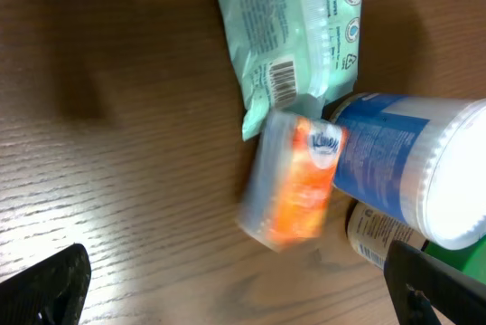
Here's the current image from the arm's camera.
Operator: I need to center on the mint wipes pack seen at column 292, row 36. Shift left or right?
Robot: Right
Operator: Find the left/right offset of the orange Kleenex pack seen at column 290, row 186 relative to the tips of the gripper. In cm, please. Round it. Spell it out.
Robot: Three centimetres to the right
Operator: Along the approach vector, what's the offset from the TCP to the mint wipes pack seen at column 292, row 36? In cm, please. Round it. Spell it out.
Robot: Nine centimetres
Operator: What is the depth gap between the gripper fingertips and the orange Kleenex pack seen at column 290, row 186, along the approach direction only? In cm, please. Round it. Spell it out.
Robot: Seven centimetres
